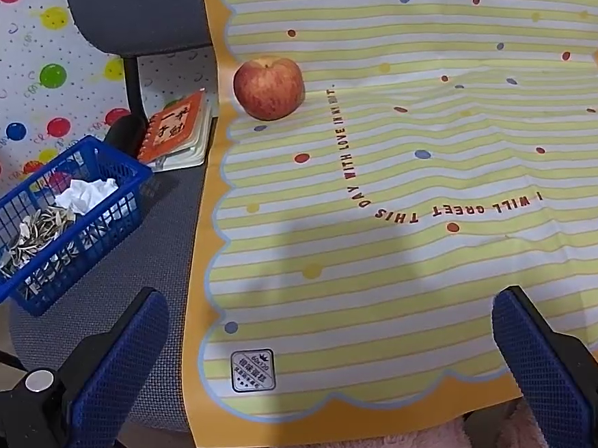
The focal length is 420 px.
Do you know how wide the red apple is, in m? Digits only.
0.078

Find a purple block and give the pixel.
No purple block in view

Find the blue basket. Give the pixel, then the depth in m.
(50, 225), 0.313 metres

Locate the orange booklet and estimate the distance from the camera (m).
(178, 132), 0.430 metres

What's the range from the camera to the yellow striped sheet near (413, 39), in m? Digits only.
0.504

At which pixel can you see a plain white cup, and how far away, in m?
Not in the image

